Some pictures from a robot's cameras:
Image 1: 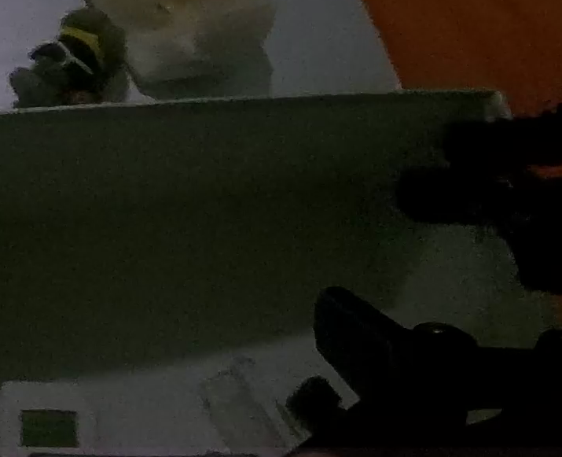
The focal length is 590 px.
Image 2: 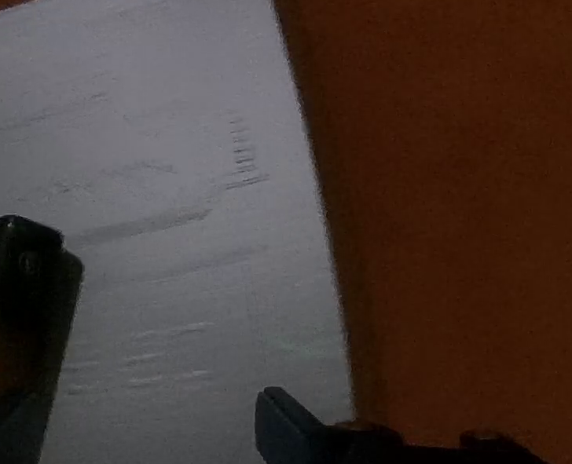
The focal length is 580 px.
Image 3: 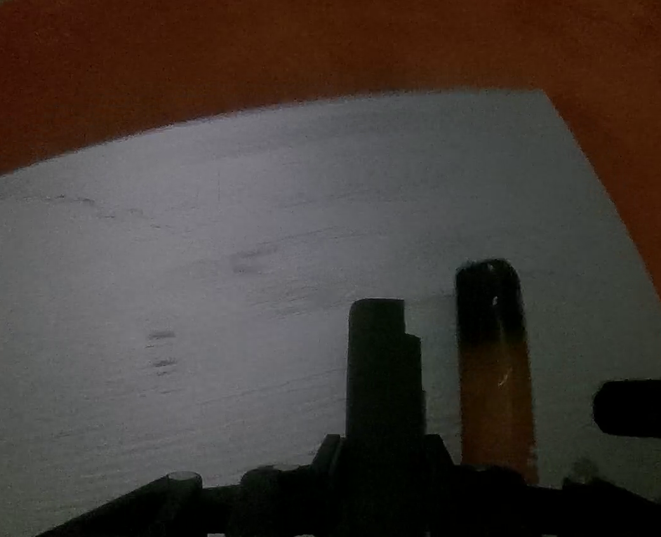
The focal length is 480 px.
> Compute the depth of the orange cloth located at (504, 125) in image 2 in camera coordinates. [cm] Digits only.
23.5
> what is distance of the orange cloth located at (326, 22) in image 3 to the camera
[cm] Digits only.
35.7
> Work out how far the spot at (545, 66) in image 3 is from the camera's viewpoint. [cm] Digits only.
35.6
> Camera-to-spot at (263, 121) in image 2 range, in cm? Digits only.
20.0
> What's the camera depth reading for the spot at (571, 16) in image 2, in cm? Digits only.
24.9
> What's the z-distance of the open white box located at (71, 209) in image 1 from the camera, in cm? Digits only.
26.7
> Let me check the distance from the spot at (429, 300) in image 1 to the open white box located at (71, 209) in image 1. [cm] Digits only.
20.8
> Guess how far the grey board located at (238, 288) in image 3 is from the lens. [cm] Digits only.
22.5
